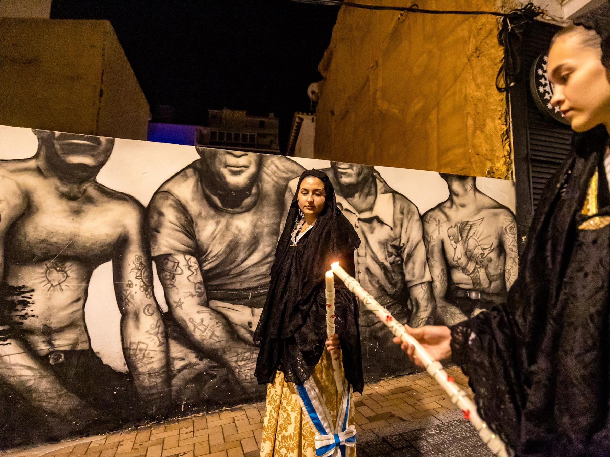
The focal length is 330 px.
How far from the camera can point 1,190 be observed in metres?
3.22

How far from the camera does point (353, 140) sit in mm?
9841

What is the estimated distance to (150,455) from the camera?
9.58ft

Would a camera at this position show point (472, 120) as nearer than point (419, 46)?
Yes

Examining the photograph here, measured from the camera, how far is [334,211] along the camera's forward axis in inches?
97.4

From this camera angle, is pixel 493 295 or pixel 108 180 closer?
pixel 108 180

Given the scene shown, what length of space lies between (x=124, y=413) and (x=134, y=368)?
44cm

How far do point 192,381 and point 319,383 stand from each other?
2.10 m

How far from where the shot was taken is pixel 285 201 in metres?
4.13

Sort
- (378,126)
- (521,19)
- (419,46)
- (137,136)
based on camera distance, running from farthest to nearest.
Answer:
1. (137,136)
2. (378,126)
3. (419,46)
4. (521,19)

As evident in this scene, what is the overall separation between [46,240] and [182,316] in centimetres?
151

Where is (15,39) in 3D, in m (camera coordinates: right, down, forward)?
(-5.80, -3.80, 6.80)

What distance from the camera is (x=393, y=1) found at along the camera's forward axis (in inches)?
300

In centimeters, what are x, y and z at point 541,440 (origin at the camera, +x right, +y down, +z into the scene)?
(70, 63, 94)

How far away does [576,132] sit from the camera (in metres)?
1.14

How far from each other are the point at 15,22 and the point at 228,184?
22.1ft

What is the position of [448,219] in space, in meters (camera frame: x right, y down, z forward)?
(2.13, -0.13, 4.73)

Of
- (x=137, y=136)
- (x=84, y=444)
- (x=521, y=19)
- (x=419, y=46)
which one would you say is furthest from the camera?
(x=137, y=136)

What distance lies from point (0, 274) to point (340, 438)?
340 cm

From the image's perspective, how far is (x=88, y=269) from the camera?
3.42m

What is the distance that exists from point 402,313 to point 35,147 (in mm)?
4626

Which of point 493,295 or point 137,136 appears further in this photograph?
point 137,136

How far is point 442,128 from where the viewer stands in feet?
18.7
